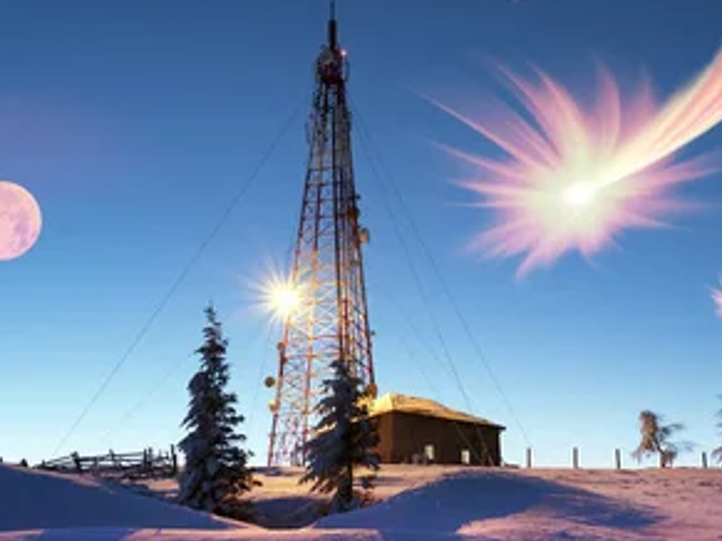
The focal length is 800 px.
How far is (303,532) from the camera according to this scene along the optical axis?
62.2ft

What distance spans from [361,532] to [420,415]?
2879 centimetres

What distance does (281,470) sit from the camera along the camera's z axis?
42835 mm

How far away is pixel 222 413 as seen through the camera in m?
31.0

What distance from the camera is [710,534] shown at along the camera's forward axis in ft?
62.1

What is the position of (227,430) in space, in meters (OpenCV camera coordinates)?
(-4.92, 6.03, 30.75)

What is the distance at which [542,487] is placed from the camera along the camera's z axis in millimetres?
26844

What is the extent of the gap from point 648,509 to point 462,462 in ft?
82.7

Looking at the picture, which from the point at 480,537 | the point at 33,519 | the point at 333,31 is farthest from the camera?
the point at 333,31

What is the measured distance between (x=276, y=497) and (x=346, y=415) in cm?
631

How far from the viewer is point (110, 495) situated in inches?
1061

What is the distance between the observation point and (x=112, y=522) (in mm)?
25008

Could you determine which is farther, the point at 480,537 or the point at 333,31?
the point at 333,31

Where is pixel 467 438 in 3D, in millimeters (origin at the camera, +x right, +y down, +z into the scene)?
(6663, 10323, 49205)

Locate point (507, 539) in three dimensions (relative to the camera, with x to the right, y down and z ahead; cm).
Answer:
(337, 613, 1824)

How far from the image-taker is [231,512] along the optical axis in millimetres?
30027

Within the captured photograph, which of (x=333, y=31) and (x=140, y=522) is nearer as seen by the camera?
(x=140, y=522)

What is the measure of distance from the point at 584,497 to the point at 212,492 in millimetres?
13254

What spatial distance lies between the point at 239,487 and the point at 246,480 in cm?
43

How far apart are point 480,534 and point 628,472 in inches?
907

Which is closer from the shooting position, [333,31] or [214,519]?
[214,519]

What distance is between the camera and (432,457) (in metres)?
46.8

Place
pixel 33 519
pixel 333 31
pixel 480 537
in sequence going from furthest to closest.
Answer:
pixel 333 31, pixel 33 519, pixel 480 537
